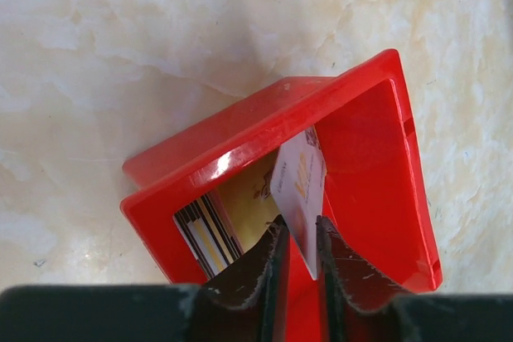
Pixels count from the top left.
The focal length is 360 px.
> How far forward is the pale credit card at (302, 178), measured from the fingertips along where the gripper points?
13 millimeters
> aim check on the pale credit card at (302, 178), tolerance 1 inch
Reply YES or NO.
YES
